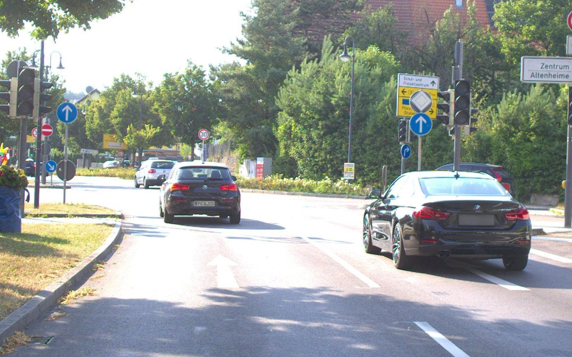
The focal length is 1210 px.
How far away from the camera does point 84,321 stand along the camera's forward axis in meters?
11.2

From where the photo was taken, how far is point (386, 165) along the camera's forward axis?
54.3m

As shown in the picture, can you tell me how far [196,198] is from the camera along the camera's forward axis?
27014 millimetres

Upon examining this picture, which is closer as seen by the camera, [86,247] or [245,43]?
[86,247]

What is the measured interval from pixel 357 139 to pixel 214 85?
15.8 metres

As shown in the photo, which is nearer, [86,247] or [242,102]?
[86,247]

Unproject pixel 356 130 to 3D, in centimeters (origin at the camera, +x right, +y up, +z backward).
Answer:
(328, 221, -5628)

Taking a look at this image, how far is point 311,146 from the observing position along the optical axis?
6012cm

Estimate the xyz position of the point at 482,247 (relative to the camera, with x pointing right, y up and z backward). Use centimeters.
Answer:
(254, -89, -1567)

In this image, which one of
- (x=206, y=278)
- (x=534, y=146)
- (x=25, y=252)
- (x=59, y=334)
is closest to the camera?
(x=59, y=334)

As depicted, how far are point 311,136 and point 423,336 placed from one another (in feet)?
165

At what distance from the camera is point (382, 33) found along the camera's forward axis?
70.0 meters

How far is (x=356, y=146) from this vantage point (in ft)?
185

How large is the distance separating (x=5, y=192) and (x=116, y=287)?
23.1 feet

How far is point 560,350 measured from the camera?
996 cm

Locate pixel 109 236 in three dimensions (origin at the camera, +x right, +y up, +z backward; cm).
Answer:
(-305, -100, -2099)

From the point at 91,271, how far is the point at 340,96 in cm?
4214

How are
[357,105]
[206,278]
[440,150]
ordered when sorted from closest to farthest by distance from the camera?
[206,278], [440,150], [357,105]

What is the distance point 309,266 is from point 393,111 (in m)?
36.9

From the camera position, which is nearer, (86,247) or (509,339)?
(509,339)

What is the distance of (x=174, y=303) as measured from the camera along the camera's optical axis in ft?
41.1

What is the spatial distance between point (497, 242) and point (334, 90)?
136 feet

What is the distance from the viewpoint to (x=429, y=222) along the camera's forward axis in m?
15.9
